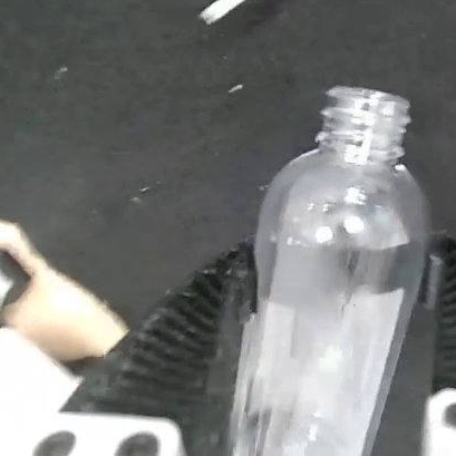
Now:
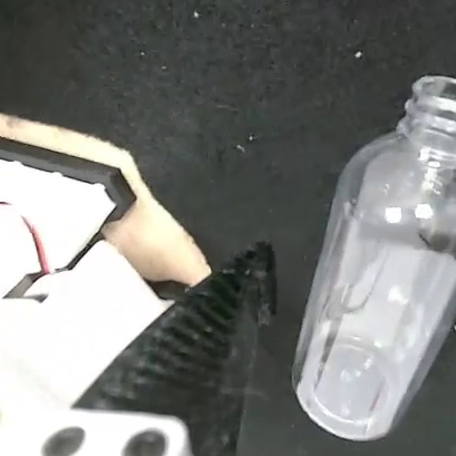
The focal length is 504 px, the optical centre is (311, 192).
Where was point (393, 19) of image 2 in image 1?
[265, 45]
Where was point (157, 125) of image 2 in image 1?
[40, 190]
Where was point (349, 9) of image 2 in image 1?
[219, 41]
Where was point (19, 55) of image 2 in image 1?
out of view
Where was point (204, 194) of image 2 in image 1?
[107, 255]
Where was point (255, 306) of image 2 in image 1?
on the gripper
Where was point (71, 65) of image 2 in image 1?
out of view
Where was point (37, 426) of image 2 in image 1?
on the gripper
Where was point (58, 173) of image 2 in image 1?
out of view
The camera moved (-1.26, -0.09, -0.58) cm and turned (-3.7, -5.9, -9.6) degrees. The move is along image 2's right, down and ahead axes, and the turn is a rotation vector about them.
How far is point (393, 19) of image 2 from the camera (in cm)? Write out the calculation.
Same point in image 1: (265, 45)
Lens distortion: small
Corrected for the turn = (265, 45) rotated by (3.7, 5.9, 9.6) degrees = (345, 8)
Parallax in x = 345 - 393 = -48 px
Pixels from centre = 345 - 311 = 34 px
Depth = (focal length * move right - pixels from centre * move ahead) / parallax = (504 * (-1.26) - 34 * (-0.58)) / (-48) = (-635.04 - (-19.72)) / (-48) = -615.32 / (-48) = 12.8 cm
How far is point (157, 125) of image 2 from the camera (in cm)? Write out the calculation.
Same point in image 1: (40, 190)
Lens distortion: small
Corrected for the turn = (40, 190) rotated by (3.7, 5.9, 9.6) degrees = (109, 119)
Parallax in x = 109 - 157 = -48 px
Pixels from centre = 109 - 311 = -202 px
Depth = (focal length * move right - pixels from centre * move ahead) / parallax = (504 * (-1.26) - (-202) * (-0.58)) / (-48) = (-635.04 - 117.16) / (-48) = -752.2 / (-48) = 15.7 cm
